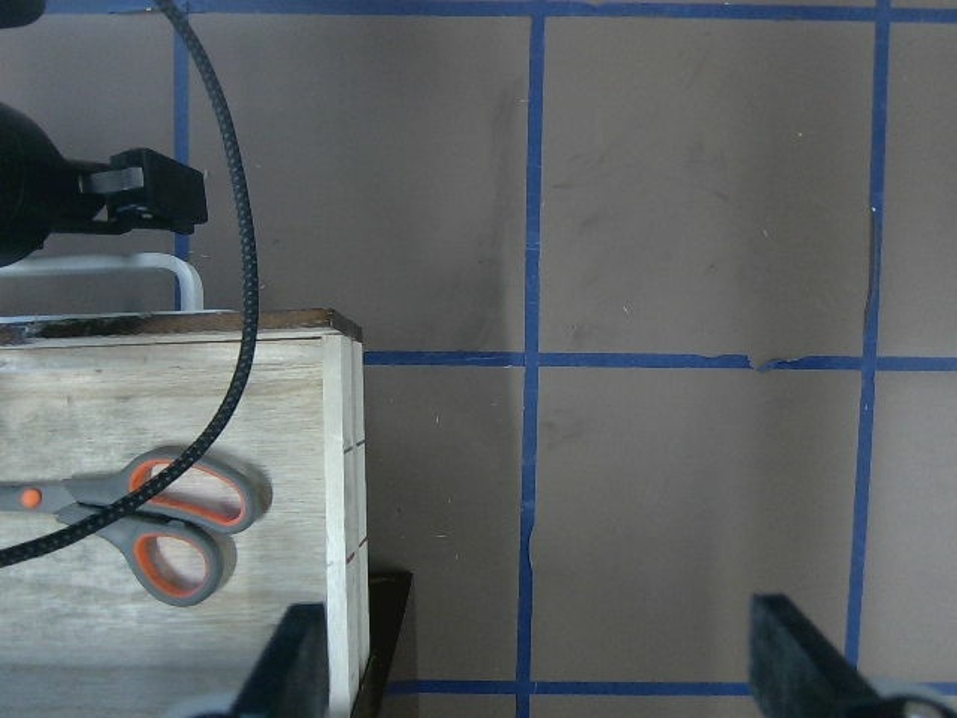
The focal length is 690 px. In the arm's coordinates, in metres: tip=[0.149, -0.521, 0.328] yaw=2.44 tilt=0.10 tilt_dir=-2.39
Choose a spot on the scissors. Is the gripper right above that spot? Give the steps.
Scissors: at (174, 542)
Spot straight below the gripper: (498, 440)
Offset right in the image ≈ -0.178 m
Offset up in the image ≈ -0.036 m
Image right, in the arm's axes = (cos(yaw), sin(yaw)) = (cos(2.44), sin(2.44)) = (-0.764, 0.645)
Image up, in the arm's axes = (-sin(yaw), cos(yaw)) = (-0.645, -0.764)
Move = offset right × image right + offset up × image up = -0.178 × (-0.764, 0.645) + (-0.036) × (-0.645, -0.764) = (0.159, -0.087) m
Target = tip + move = (0.149, -0.521) + (0.159, -0.087) = (0.308, -0.608) m
Distance to move = √(0.159² + (-0.087)²) = 0.181 m
Lined up (within 0.02 m)? 0.181 ≥ 0.02, so no
